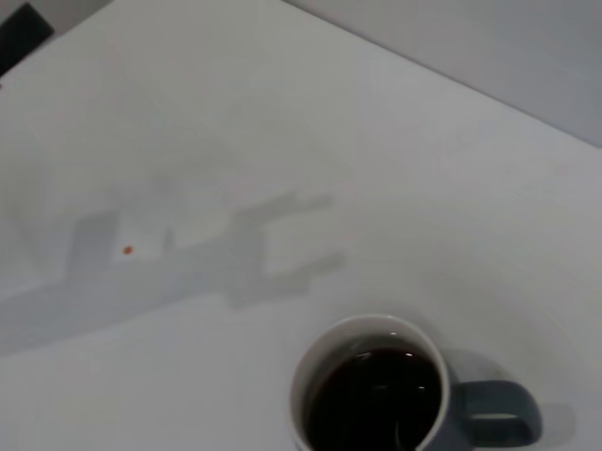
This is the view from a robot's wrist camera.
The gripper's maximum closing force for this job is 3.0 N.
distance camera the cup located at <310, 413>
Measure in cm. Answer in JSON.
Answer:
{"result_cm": 30.3}
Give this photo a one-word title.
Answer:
Coffee
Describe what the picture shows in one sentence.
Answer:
A mug with a dark handle, filled with a dark liquid, sits on a white surface next to a gripper-shaped shadow and a small orange-red spot.
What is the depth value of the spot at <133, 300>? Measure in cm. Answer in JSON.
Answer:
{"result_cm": 46.2}
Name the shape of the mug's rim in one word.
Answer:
Round
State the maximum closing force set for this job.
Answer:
The maximum closing force is 3.0 N.
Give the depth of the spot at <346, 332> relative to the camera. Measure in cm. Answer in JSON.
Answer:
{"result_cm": 29.9}
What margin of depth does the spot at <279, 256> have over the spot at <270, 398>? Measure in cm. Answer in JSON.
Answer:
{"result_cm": 6.7}
